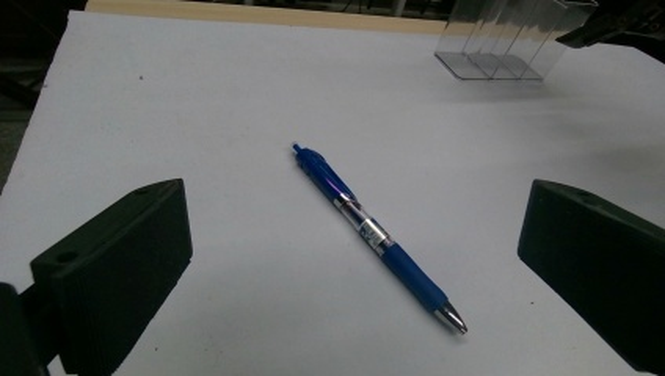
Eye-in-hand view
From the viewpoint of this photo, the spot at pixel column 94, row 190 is 0.18 meters away.
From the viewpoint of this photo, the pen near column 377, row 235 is 0.19 meters away.
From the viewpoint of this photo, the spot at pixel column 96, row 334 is 0.06 meters away.
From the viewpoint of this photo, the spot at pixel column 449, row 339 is 0.17 meters away.
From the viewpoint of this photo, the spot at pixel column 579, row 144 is 0.32 meters away.
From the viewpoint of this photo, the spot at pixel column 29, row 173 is 0.18 meters away.
